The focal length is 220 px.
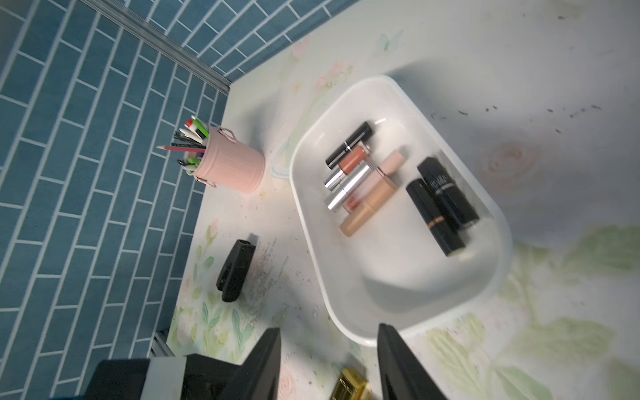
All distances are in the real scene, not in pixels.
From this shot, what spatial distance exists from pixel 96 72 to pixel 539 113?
0.83 m

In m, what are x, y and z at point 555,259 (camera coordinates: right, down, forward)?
(0.182, 0.038, 0.176)

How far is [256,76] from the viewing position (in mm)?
588

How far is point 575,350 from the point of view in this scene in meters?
0.16

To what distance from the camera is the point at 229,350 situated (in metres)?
0.41

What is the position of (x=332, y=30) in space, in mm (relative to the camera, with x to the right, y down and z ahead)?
(18, -314, 428)

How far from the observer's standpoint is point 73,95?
1.659ft

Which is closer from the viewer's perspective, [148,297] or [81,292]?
[81,292]

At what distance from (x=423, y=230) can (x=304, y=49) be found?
0.43m

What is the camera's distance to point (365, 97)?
0.907ft

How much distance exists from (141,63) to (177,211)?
0.38m

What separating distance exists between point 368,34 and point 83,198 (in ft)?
2.27

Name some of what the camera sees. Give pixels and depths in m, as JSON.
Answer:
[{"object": "pink pen cup", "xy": [232, 165], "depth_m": 0.425}, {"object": "white storage box", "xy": [399, 277], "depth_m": 0.247}]

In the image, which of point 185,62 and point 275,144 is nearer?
point 275,144

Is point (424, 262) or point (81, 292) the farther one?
point (81, 292)

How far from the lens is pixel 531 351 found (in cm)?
17.3

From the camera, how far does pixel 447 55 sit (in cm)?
27.1

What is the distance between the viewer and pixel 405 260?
0.25 m
